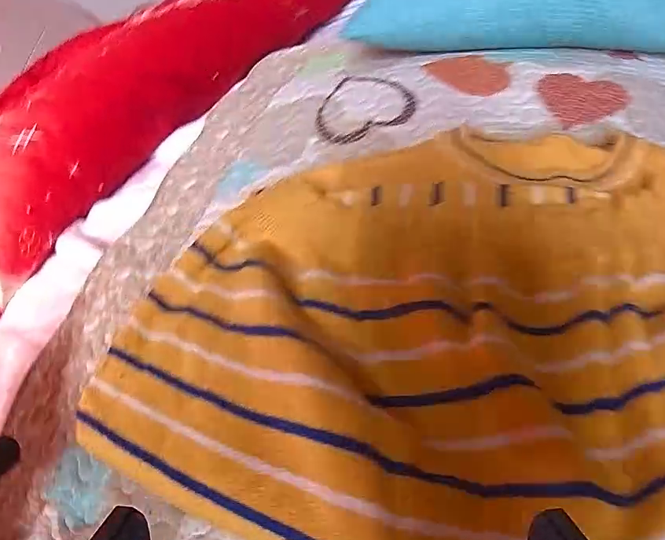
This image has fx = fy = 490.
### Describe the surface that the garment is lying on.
A quilted, heart-patterned cover

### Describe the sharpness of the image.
Slightly blurry

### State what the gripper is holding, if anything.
The gripper does not appear to be holding anything.

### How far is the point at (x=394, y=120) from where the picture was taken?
43.8 centimetres

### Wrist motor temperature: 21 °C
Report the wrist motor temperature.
21 °C

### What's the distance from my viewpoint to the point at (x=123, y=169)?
57.9 centimetres

